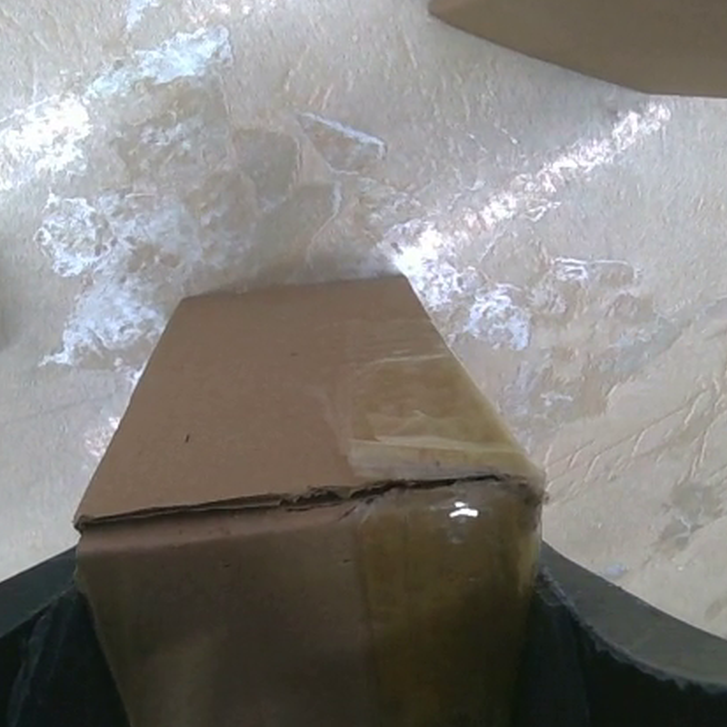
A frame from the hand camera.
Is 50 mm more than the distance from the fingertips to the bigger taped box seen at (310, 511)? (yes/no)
No.

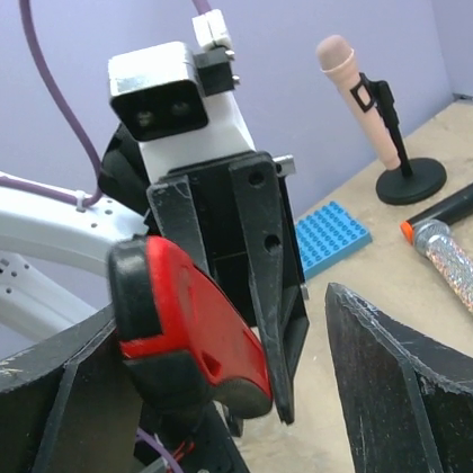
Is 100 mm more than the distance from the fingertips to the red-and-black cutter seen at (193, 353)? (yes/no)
Yes.

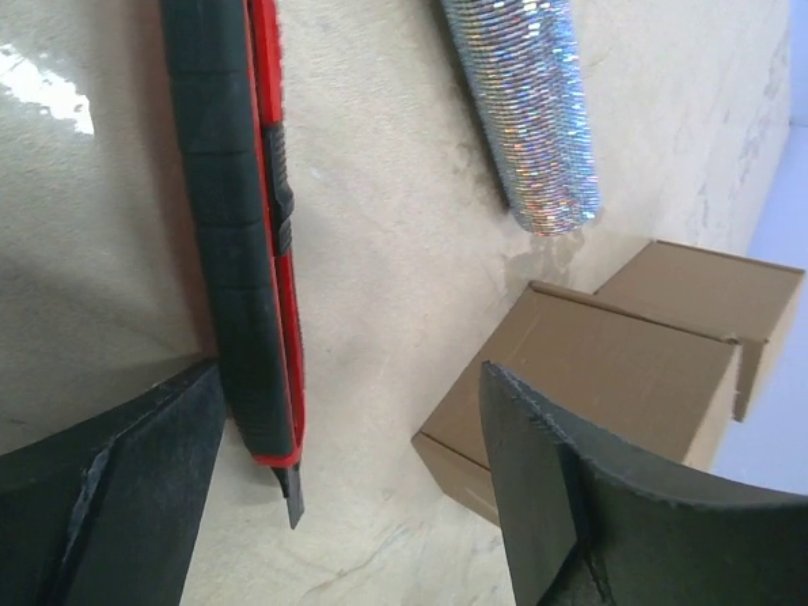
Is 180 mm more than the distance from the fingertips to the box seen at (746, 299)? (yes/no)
No.

